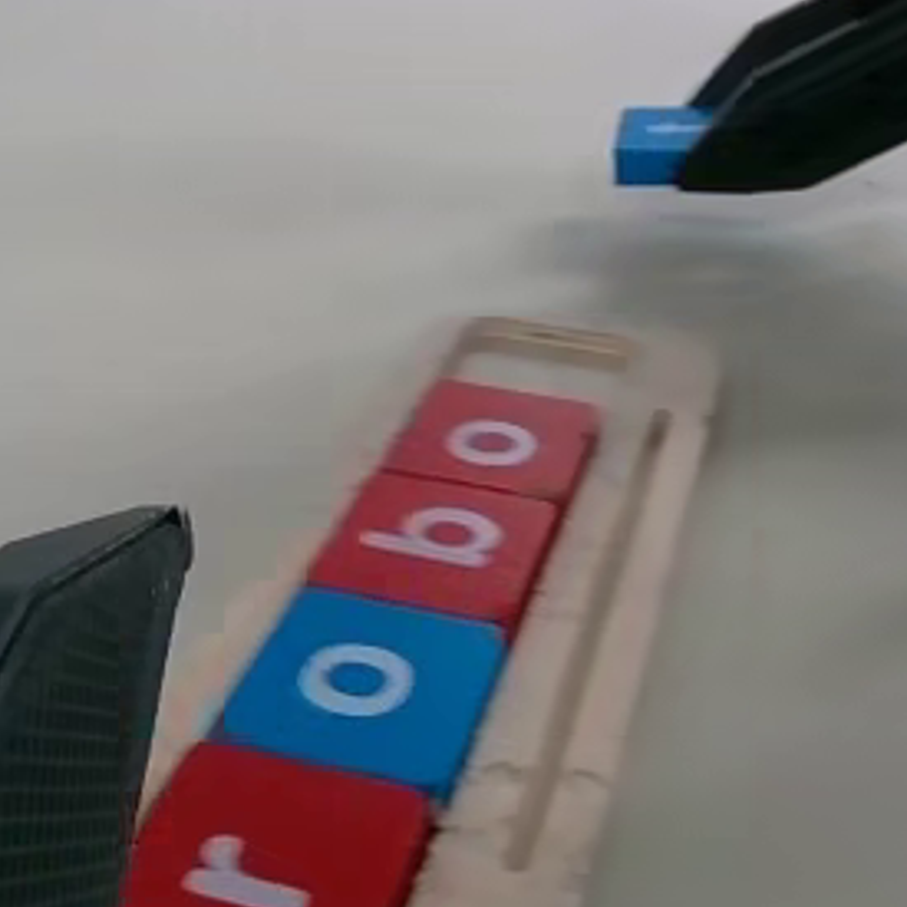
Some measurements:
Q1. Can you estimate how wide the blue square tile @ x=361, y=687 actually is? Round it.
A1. Somewhere near 3 cm.

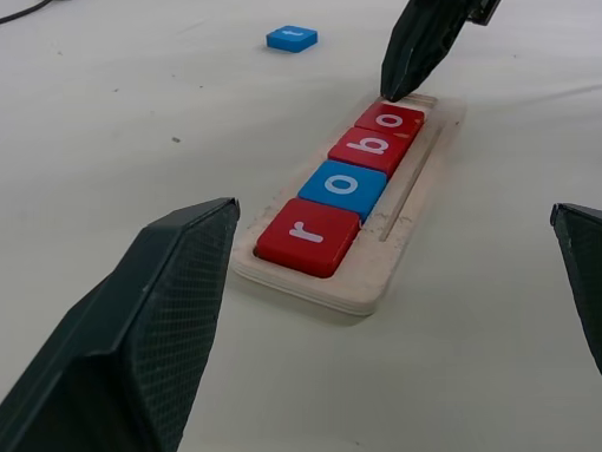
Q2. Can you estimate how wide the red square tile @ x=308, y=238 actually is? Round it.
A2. Somewhere near 3 cm.

